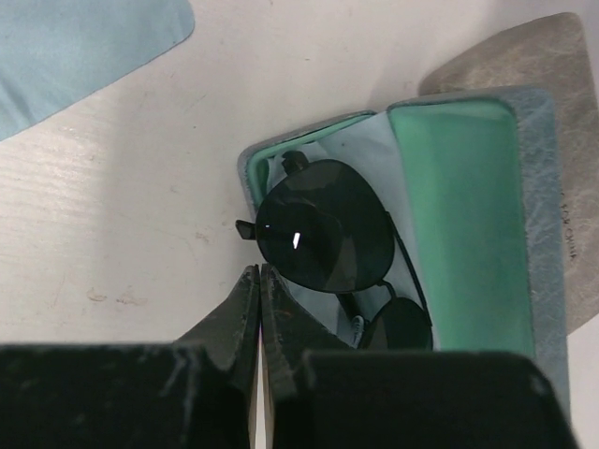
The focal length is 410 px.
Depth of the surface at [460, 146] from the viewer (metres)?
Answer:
0.146
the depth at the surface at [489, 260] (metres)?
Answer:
0.147
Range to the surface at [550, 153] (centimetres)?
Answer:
12.8
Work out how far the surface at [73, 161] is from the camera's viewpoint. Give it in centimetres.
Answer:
15.2
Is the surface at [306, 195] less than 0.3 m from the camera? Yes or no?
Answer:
yes
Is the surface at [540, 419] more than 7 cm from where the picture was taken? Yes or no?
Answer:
no
